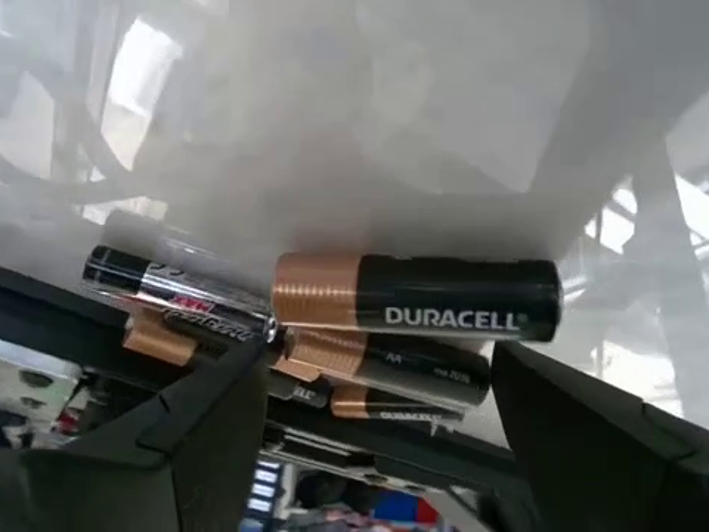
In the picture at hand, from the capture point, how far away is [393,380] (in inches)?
4.34

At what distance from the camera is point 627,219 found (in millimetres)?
77

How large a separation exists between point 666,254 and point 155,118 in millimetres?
87

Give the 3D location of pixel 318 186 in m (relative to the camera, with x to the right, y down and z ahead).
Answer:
(-0.006, -0.013, 0.081)

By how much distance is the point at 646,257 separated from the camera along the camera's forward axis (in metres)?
0.085

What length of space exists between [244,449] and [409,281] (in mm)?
44

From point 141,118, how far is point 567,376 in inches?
3.22

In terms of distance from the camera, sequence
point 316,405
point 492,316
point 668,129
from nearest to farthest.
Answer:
point 668,129, point 492,316, point 316,405

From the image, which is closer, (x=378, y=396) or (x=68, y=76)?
(x=68, y=76)

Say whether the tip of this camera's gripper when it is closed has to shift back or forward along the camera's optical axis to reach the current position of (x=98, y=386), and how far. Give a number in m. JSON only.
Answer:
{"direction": "forward", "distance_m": 0.024}

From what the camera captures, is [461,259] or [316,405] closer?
[461,259]

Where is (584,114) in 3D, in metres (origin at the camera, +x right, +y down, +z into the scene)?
(0.029, -0.019, 0.061)

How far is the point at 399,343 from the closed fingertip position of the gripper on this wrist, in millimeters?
7

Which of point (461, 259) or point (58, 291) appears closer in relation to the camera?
point (461, 259)

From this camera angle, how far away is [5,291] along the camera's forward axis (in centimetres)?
12.0

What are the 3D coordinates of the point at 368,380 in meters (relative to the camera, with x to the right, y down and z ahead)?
(0.003, 0.027, 0.111)

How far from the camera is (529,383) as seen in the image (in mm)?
90

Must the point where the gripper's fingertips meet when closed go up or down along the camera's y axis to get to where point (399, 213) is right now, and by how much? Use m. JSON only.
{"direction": "up", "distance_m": 0.030}

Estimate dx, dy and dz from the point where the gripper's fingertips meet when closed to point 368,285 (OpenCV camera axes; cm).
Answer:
(-0.1, -1.7, -2.2)

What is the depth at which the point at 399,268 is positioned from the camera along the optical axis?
0.088 metres

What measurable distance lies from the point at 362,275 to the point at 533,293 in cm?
3.0

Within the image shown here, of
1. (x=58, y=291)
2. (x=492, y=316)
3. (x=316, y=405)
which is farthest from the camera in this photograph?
(x=316, y=405)

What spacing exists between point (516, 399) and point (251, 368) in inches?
2.04

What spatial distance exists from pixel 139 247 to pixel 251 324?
0.033 metres

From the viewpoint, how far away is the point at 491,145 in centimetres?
6.8

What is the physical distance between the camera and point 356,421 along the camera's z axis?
0.544 feet

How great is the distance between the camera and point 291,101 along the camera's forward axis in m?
0.066
